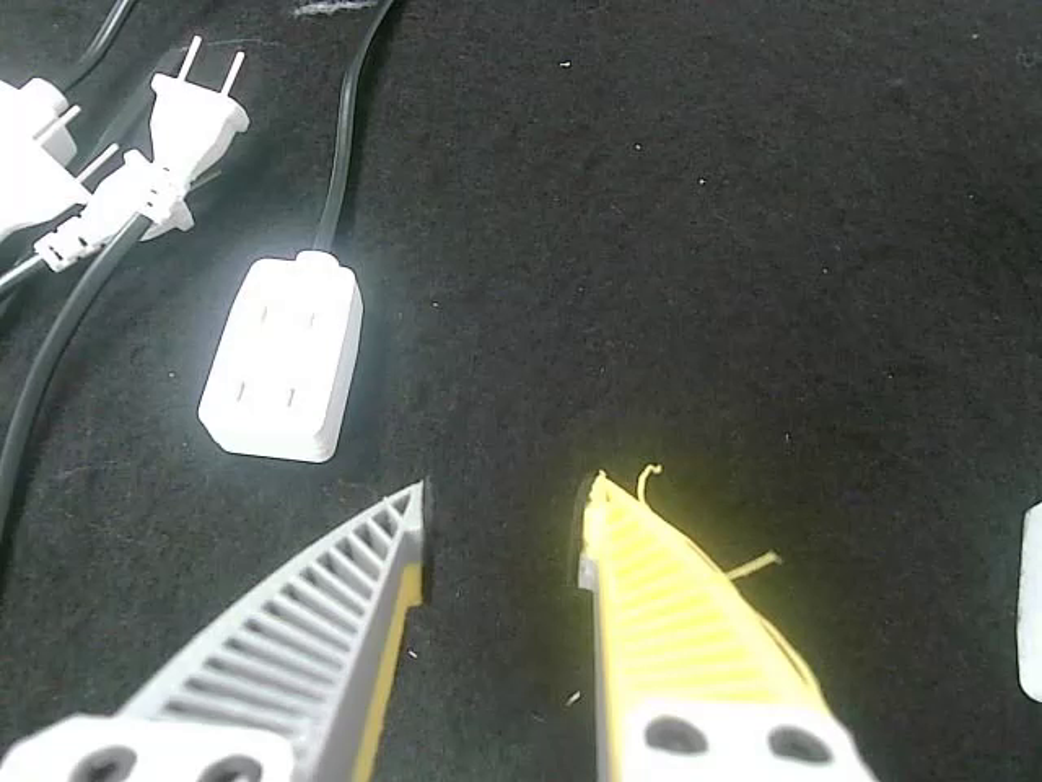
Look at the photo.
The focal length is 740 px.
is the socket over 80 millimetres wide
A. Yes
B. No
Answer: B. No
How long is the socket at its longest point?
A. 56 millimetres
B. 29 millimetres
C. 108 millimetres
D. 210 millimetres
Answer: A. 56 millimetres
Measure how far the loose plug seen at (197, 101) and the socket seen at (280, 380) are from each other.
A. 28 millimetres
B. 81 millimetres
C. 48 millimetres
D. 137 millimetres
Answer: B. 81 millimetres
